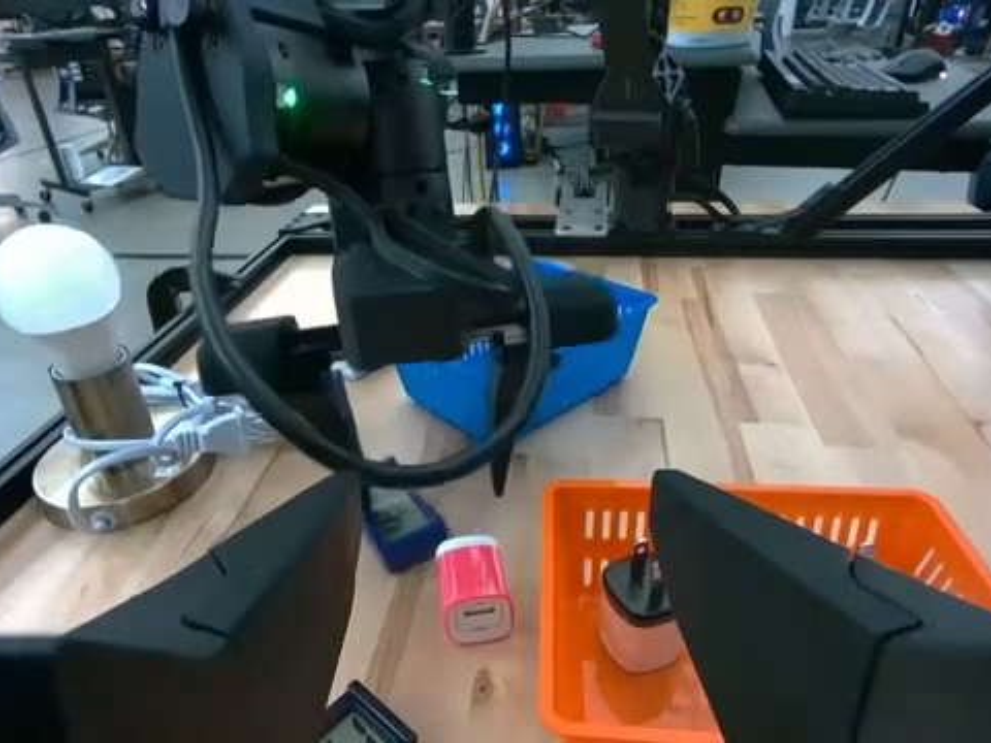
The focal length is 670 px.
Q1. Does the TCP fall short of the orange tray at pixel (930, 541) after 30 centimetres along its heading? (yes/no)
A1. no

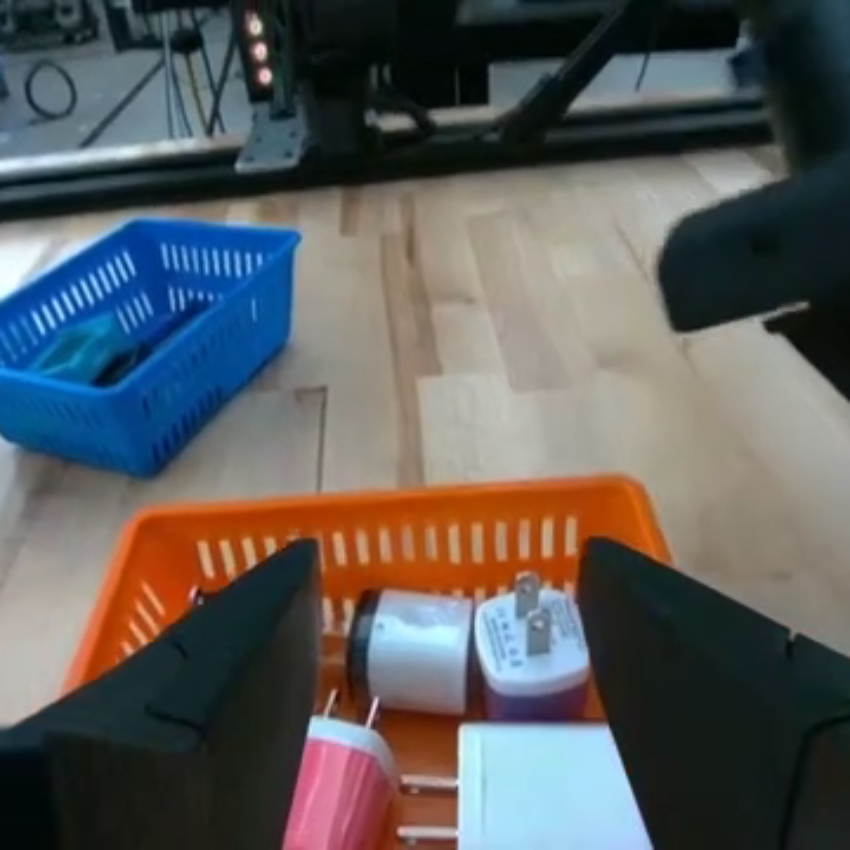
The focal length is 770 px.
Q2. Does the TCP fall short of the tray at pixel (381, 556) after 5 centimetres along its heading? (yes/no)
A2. yes

